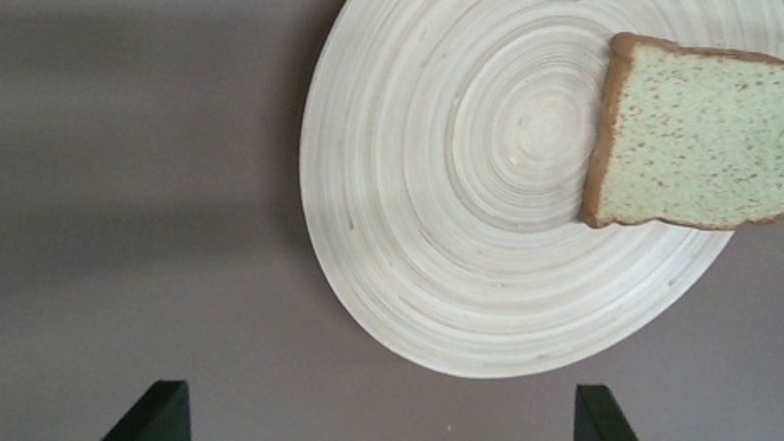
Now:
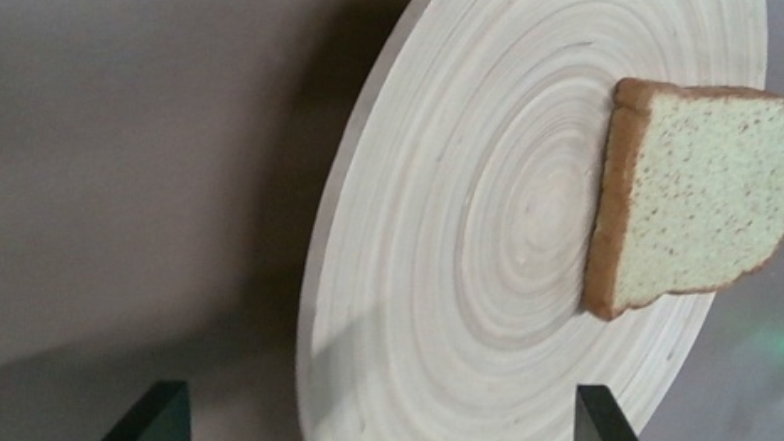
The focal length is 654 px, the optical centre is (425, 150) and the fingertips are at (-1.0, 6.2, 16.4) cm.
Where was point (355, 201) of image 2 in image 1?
[338, 73]
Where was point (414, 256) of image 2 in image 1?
[403, 129]
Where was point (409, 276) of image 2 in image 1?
[398, 142]
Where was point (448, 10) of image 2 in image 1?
out of view
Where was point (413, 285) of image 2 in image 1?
[403, 149]
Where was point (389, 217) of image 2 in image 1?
[374, 93]
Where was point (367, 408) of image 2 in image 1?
[358, 220]
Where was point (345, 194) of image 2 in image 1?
[327, 65]
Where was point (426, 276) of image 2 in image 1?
[416, 147]
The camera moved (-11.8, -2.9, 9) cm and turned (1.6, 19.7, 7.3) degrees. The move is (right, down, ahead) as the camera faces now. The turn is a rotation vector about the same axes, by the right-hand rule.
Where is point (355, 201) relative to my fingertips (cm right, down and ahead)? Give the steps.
In image 1: (338, 73)
Lens distortion: small
Without the rotation = (338, 73) rotated by (-1.6, -19.7, -7.3) degrees = (80, 112)
Disparity in x = 80 - 355 = -275 px
Pixels from centre = 80 - 425 = -345 px
Depth = (focal length * move right - pixels from centre * move ahead) / disparity = (654 * (-11.8) - (-345) * 9) / (-275) = (-7717.2 - (-3105)) / (-275) = -4612.2 / (-275) = 16.8 cm
Right of the camera = (x - centre x) * depth / focal length = (355 - 425) * 16.8 / 654 = -1.8 cm
Down from the camera = (y - centre y) * depth / focal length = (201 - 150) * 16.8 / 654 = 1.3 cm
Offset = (right, down, depth) - fingertips = (-1.8, 1.3, 16.8) - (-1.0, 6.2, 16.4) = (-0.8, -4.9, 0.4) cm
Would closing now pinch that exact spot? no
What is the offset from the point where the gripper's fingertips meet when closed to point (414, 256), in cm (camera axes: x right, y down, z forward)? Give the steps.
In image 1: (403, 129)
Lens distortion: small
Without the rotation = (403, 129) rotated by (-1.6, -19.7, -7.3) degrees = (165, 165)
Disparity in x = 165 - 414 = -249 px
Pixels from centre = 165 - 425 = -260 px
Depth = (focal length * move right - pixels from centre * move ahead) / disparity = (654 * (-11.8) - (-260) * 9) / (-249) = (-7717.2 - (-2340)) / (-249) = -5377.2 / (-249) = 21.6 cm
Right of the camera = (x - centre x) * depth / focal length = (414 - 425) * 21.6 / 654 = -0.4 cm
Down from the camera = (y - centre y) * depth / focal length = (256 - 150) * 21.6 / 654 = 3.5 cm
Offset = (right, down, depth) - fingertips = (-0.4, 3.5, 21.6) - (-1.0, 6.2, 16.4) = (0.6, -2.7, 5.2) cm
Would closing now pinch that exact spot? no
